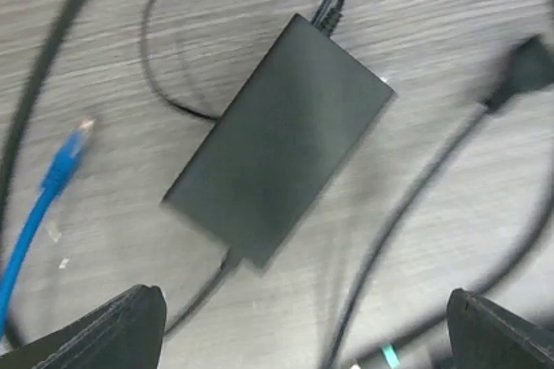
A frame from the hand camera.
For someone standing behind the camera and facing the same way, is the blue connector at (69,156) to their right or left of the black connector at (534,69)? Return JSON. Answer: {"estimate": "left"}
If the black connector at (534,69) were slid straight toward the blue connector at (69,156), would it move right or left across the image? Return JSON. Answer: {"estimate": "left"}
